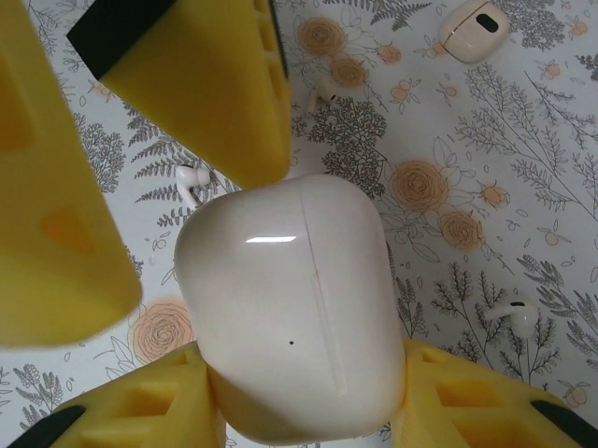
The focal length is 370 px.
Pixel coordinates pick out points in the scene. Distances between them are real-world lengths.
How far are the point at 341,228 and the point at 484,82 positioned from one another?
0.288m

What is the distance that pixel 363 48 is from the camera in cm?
29.5

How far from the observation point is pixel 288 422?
0.076 meters

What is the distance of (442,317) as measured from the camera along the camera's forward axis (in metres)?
0.230

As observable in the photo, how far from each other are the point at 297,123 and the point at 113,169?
133 mm

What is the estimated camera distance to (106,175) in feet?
0.815

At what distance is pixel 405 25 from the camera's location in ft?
1.002

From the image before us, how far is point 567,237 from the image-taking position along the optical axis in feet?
0.828

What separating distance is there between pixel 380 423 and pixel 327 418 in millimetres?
12

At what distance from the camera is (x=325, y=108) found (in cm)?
27.5

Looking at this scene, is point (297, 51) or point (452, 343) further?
point (297, 51)

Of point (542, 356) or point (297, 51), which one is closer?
point (542, 356)

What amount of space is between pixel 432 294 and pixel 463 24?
0.209 m

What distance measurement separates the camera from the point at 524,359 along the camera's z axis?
22.5cm

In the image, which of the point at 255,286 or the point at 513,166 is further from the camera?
the point at 513,166

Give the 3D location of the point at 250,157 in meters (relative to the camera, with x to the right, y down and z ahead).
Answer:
(-0.015, -0.020, 0.109)

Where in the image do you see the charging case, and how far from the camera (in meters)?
(295, 308), 0.070 meters

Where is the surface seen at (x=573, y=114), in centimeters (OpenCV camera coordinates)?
(21.5, -8.7, 28.6)
